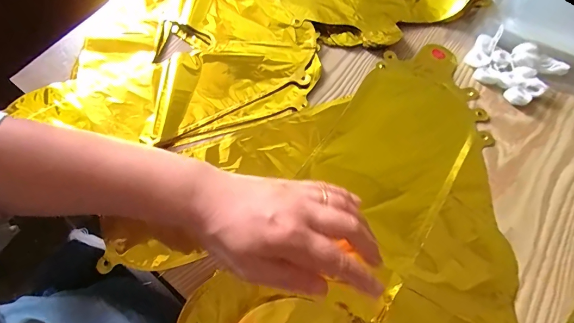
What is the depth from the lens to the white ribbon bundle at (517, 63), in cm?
38.1
